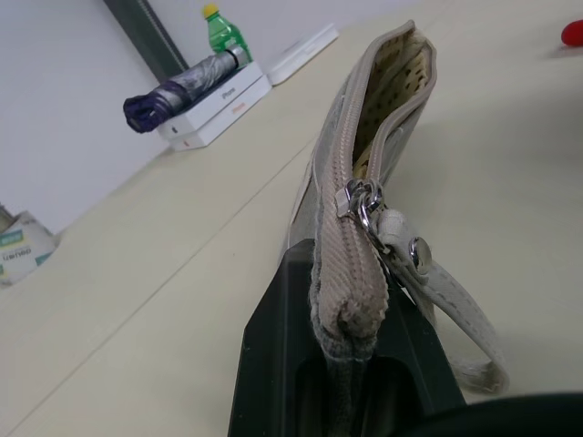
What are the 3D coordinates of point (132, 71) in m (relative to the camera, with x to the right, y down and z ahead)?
(-0.371, -0.352, 0.839)

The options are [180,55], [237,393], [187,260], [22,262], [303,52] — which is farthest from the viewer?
[180,55]

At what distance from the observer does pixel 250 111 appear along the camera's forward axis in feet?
1.79

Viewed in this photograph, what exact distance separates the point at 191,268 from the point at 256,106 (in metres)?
0.35

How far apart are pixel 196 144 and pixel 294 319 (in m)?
0.49

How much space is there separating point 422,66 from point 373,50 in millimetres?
25

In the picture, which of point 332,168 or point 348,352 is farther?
point 332,168

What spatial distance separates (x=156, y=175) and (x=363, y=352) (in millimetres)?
524

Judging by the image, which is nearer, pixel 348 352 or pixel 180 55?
pixel 348 352

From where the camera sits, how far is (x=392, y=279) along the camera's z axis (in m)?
0.07

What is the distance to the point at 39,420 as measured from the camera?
21.8 cm

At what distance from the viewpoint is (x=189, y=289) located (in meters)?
0.26

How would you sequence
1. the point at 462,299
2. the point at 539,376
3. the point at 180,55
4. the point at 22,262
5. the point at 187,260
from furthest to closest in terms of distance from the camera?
the point at 180,55, the point at 22,262, the point at 187,260, the point at 539,376, the point at 462,299

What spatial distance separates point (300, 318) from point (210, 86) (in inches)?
21.85

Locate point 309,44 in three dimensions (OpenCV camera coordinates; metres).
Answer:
(0.033, -0.305, 0.615)

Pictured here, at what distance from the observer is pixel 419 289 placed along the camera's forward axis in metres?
0.07

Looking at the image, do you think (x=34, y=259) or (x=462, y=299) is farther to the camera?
(x=34, y=259)

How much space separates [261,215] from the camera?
288 millimetres

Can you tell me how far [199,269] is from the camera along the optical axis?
0.884 feet

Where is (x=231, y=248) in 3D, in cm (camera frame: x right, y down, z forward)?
(-4.4, 2.1, 27.1)

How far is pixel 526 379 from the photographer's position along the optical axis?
10.9cm

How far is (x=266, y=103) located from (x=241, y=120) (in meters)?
0.05

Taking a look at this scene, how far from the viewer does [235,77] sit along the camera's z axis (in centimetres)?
54.2
